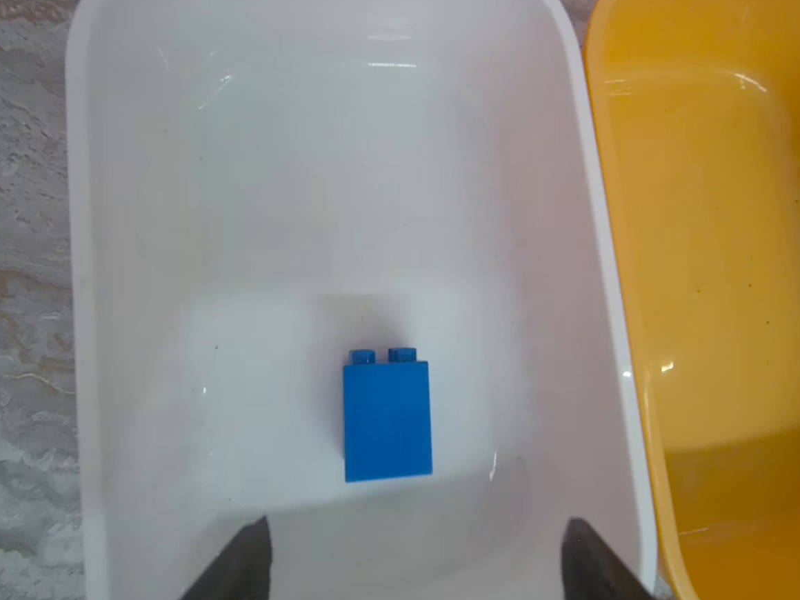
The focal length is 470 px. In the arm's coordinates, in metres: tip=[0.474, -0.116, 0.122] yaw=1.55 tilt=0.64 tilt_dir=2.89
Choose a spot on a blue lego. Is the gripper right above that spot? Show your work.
Blue lego: at (387, 390)
Going straight down, the gripper lands at: (377, 467)
Error right in the picture ~ 0.003 m
Error up in the picture ~ 0.025 m
Picture right, in the arm's axes = (cos(yaw), sin(yaw)) = (cos(1.55), sin(1.55)) = (0.021, 1.000)
Picture up, in the arm's axes = (-sin(yaw), cos(yaw)) = (-1.000, 0.021)
Move = error right * picture right + error up * picture up = 0.003 * (0.021, 1.000) + 0.025 * (-1.000, 0.021) = (-0.025, 0.004) m
Target = tip + move = (0.474, -0.116) + (-0.025, 0.004) = (0.449, -0.112) m
Length of the move = sqrt((-0.025)**2 + 0.004**2) = 0.025 m
Lined up (within 0.02 m)? 0.025 >= 0.02, so no
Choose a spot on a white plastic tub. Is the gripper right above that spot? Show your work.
White plastic tub: at (336, 177)
Going straight down, the gripper lands at: (377, 467)
Error right in the picture ~ -0.016 m
Error up in the picture ~ 0.111 m
Picture right, in the arm's axes = (cos(yaw), sin(yaw)) = (cos(1.55), sin(1.55)) = (0.021, 1.000)
Picture up, in the arm's axes = (-sin(yaw), cos(yaw)) = (-1.000, 0.021)
Move = error right * picture right + error up * picture up = -0.016 * (0.021, 1.000) + 0.111 * (-1.000, 0.021) = (-0.111, -0.014) m
Target = tip + move = (0.474, -0.116) + (-0.111, -0.014) = (0.363, -0.130) m
Length of the move = sqrt((-0.111)**2 + (-0.014)**2) = 0.112 m
Lined up (within 0.02 m)? 0.112 >= 0.02, so no
